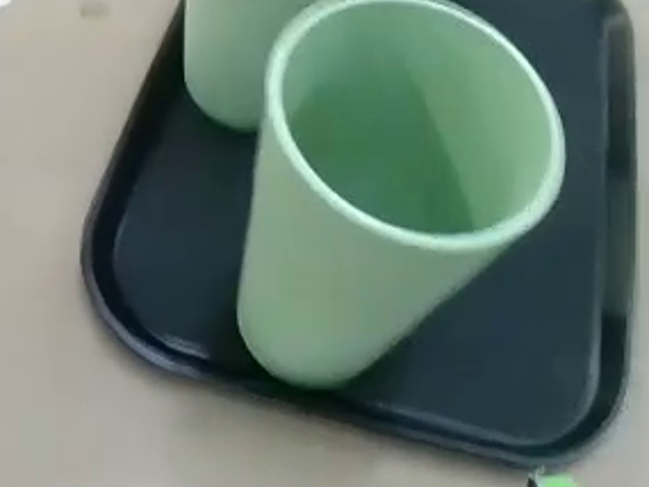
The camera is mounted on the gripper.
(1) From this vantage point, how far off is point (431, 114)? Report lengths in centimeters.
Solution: Looks like 29 cm.
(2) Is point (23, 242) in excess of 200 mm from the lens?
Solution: yep
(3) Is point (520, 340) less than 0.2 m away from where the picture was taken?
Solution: nope
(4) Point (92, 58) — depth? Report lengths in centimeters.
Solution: That's 41 cm.
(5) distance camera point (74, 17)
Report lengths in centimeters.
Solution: That's 41 cm.
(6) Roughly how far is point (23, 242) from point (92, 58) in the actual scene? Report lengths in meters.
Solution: Looks like 0.11 m.
